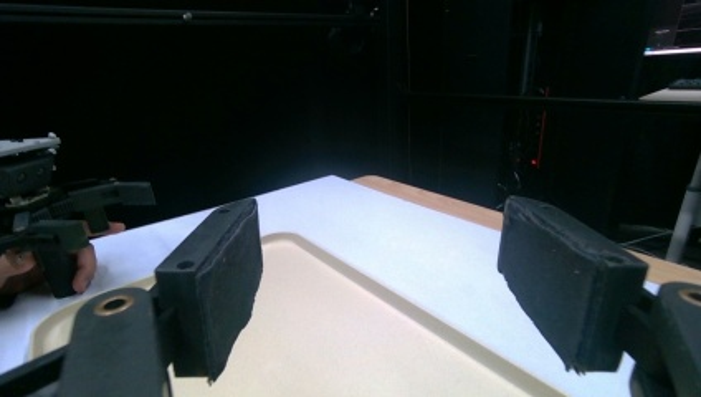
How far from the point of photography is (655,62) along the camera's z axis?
50.92 inches

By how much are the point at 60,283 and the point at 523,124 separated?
191.5 centimetres

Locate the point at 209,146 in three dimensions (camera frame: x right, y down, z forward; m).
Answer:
(-0.381, -0.140, 0.971)

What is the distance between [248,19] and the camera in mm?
945

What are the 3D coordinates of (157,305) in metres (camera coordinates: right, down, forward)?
(-0.036, 0.020, 0.067)

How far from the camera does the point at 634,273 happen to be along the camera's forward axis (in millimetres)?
64

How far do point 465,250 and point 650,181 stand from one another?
1.565m

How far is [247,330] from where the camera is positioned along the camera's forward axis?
309mm

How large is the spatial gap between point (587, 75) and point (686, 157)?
0.501 m

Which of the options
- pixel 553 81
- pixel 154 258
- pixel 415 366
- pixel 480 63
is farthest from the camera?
pixel 553 81

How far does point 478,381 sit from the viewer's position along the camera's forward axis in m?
0.246

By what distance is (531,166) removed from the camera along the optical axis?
185.9cm

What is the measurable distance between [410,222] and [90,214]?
379mm

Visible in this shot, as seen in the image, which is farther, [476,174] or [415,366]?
[476,174]

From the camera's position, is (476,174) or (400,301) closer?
(400,301)

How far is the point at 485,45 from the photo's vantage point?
1.445 m

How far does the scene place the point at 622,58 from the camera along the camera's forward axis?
132.7 cm
